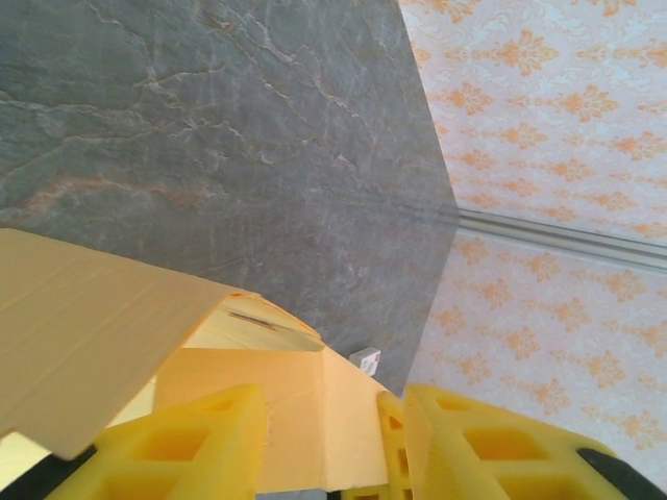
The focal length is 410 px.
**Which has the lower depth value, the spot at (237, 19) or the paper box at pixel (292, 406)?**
paper box at pixel (292, 406)

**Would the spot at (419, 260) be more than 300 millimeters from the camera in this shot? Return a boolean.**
True

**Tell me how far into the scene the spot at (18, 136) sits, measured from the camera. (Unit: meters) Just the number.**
0.141

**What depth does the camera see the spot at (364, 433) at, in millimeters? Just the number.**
138

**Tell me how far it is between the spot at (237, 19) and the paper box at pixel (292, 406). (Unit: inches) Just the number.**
7.6

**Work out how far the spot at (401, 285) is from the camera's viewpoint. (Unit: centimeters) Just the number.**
55.4

